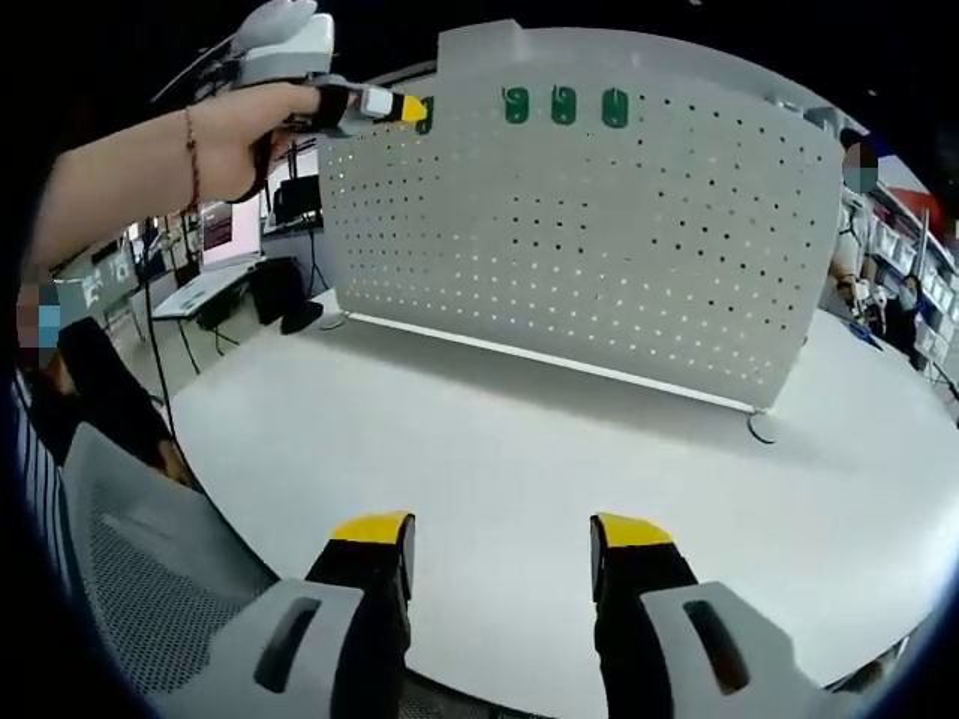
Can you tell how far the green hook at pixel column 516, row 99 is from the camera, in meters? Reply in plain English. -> It's about 0.246 m away.
